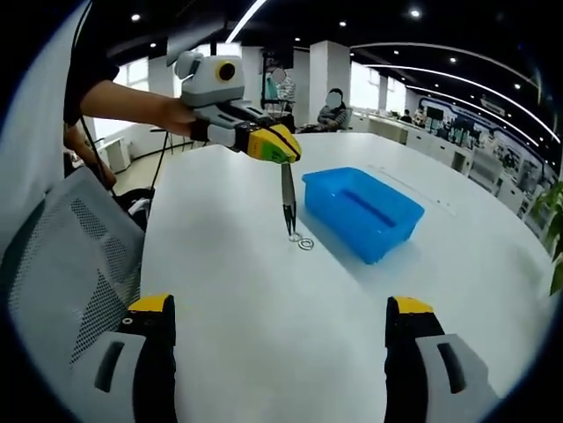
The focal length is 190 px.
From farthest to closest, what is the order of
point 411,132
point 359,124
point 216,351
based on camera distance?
point 359,124
point 411,132
point 216,351

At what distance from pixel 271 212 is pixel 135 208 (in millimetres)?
594

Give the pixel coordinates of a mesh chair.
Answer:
(62, 274)

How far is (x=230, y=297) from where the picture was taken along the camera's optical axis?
0.170 meters

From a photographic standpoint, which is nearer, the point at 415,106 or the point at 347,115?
the point at 347,115

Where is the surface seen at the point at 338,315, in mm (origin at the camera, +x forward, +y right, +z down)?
(154, 53, 96)

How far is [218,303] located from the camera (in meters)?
0.163

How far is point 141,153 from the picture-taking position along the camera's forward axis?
3215 millimetres

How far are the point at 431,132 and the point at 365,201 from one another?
5578 mm

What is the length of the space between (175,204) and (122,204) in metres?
0.613

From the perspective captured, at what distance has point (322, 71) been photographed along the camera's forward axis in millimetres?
3212

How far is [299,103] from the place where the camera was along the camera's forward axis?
13.369 feet

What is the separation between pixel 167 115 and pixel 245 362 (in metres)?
0.298

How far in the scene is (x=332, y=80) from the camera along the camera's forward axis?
3.288m

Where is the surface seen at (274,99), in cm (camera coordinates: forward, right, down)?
(165.0, -8.1, -119.3)

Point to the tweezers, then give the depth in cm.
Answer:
[288,198], 20.1 cm

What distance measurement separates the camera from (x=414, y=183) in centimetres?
41.4

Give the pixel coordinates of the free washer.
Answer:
(305, 244)

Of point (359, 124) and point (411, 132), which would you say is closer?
point (411, 132)

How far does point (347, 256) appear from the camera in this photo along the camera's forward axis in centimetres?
21.6
